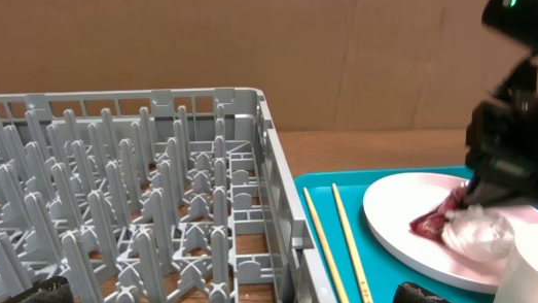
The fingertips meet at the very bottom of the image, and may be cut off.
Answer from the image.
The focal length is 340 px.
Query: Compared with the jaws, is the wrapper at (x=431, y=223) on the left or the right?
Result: right
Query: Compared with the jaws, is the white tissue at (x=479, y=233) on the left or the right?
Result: right
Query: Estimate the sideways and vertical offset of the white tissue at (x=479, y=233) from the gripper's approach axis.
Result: right: 0.233 m, then down: 0.114 m
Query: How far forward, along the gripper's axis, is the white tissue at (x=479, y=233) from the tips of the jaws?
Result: around 0.189 m
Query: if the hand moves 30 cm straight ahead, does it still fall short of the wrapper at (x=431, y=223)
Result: no
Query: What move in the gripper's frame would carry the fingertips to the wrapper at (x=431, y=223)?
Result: right: 0.210 m, then down: 0.127 m, then forward: 0.226 m
